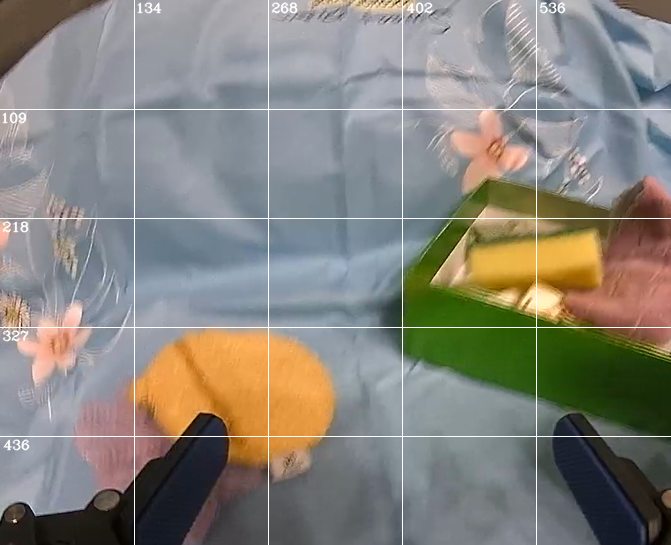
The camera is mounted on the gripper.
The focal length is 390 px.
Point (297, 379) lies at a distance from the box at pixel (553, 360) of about 16.2 centimeters.
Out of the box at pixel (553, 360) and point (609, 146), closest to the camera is the box at pixel (553, 360).
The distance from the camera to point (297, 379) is 24.5 centimeters.
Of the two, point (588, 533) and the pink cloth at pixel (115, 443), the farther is the pink cloth at pixel (115, 443).
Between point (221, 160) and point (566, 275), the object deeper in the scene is point (221, 160).
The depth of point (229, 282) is 39.5 centimeters.
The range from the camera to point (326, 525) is 18.0 centimeters.
